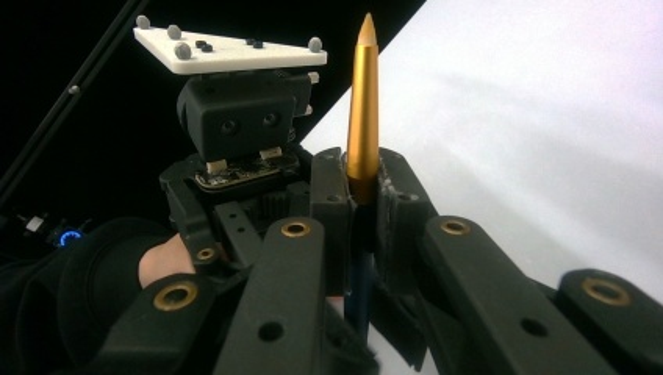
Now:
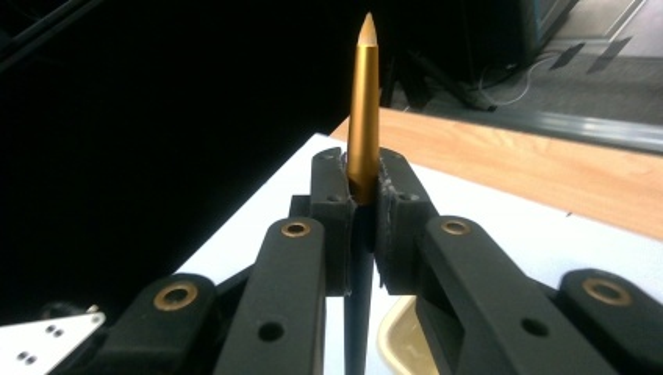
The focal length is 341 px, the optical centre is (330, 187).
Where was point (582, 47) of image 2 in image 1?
out of view
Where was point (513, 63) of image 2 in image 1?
out of view
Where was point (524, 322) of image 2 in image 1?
on the gripper
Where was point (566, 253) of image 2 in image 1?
out of view
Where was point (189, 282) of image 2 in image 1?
on the gripper
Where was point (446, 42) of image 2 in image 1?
out of view
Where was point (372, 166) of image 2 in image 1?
on the gripper
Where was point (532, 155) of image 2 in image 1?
out of view
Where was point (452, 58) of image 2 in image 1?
out of view
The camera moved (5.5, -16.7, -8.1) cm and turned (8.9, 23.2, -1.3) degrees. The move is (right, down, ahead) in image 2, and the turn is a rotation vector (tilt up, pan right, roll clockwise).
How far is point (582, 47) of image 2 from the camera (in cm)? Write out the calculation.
Same point in image 1: out of view, so can't triangulate
Estimated depth ≈ 142.8 cm
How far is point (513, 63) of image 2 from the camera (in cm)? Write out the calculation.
Same point in image 1: out of view, so can't triangulate
Estimated depth ≈ 147.8 cm
